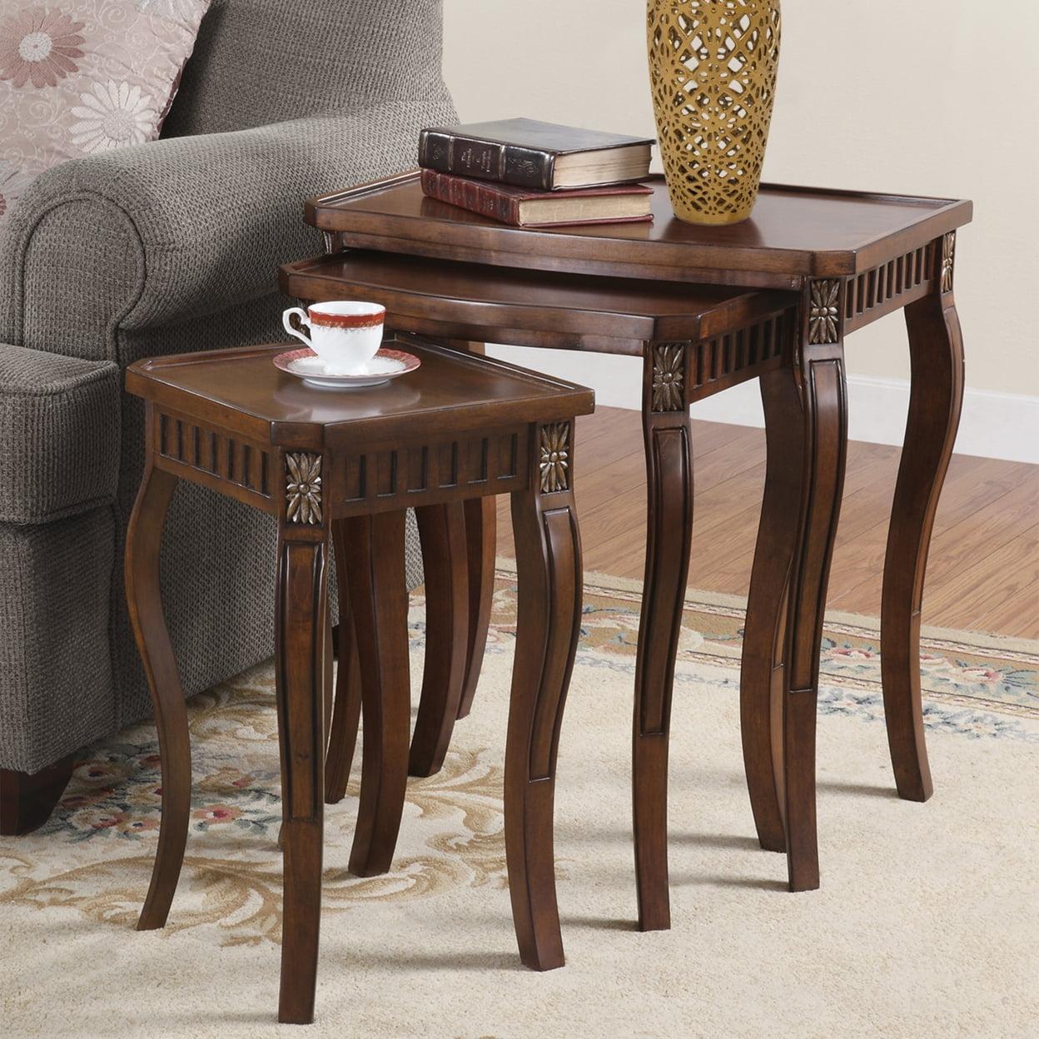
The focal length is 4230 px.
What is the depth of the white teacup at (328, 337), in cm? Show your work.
Edge pixels: (283, 325), (384, 325)
Real size: about 8.5 cm
Size in pixels = 384 - 283 = 101 px
Depth = focal length * real size / size in pixels = 4230 * 8.5 / 101 = 356.0 cm
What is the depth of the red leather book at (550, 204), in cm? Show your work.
Edge pixels: (424, 195), (652, 211)
Real size: about 20.3 cm
Size in pixels = sqrt((652 - 424)^2 + (211 - 195)^2) = 229 px
Depth = focal length * real size / size in pixels = 4230 * 20.3 / 229 = 375.0 cm
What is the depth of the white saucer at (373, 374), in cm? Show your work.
Edge pixels: (273, 363), (421, 363)
Real size: about 12.4 cm
Size in pixels = 421 - 273 = 148 px
Depth = focal length * real size / size in pixels = 4230 * 12.4 / 148 = 354.4 cm
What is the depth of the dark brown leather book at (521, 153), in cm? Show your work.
Edge pixels: (419, 136), (648, 174)
Real size: about 20.8 cm
Size in pixels = sqrt((648 - 419)^2 + (174 - 136)^2) = 232 px
Depth = focal length * real size / size in pixels = 4230 * 20.8 / 232 = 379.2 cm
